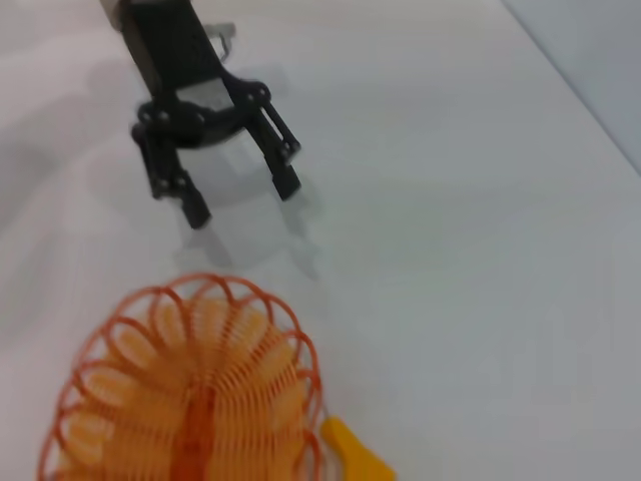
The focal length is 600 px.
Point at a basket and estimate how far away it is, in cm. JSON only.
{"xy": [185, 385], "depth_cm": 34.9}
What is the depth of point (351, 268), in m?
0.43
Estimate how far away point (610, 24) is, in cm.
60.1
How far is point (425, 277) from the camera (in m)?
0.44
